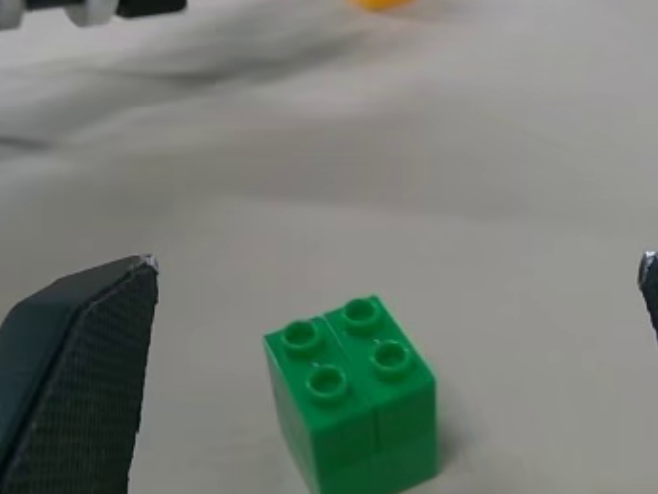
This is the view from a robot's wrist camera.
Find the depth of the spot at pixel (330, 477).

About 7 inches from the camera.

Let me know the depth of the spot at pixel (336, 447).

It's about 7 inches away.

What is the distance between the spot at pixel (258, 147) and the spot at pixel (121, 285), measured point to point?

roughly 9 inches

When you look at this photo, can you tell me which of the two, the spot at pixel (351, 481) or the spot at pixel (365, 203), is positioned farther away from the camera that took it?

The spot at pixel (365, 203) is deeper.

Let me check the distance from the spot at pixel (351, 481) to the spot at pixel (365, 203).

About 5 inches, straight-line.

